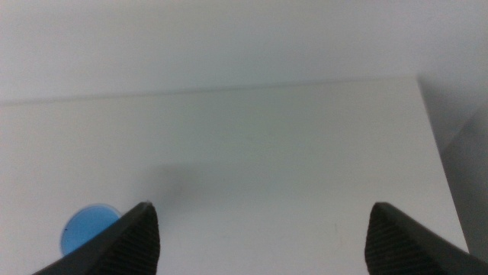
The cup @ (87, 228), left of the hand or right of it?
left
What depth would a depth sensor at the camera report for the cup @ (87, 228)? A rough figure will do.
40 centimetres
